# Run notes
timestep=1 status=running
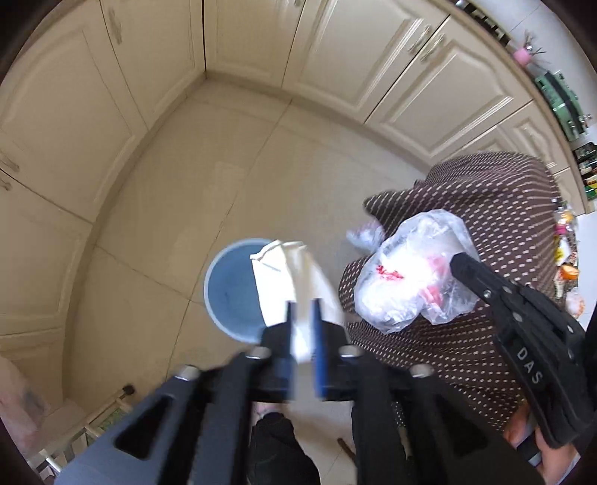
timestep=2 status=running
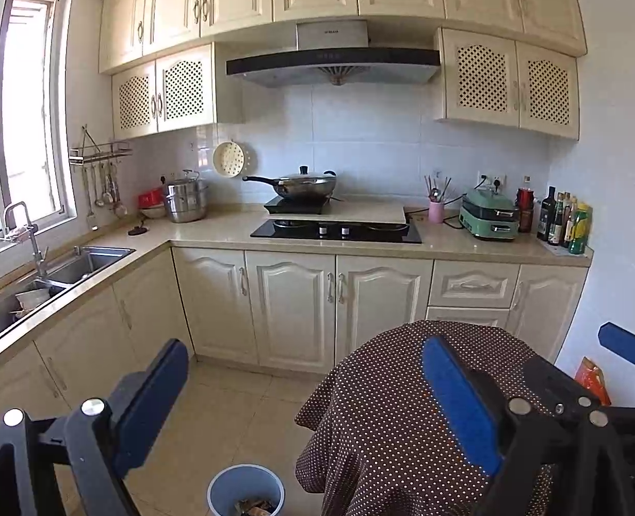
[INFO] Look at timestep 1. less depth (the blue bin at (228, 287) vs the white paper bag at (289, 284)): The white paper bag.
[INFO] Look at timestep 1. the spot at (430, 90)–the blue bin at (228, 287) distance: 985 mm.
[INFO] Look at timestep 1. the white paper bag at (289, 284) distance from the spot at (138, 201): 845 mm.
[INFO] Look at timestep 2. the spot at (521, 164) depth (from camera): 1489 mm.
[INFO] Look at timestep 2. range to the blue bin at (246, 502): 881 mm.
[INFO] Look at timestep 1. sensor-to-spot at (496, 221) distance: 221 mm.
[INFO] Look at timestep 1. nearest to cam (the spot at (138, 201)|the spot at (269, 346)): The spot at (269, 346).
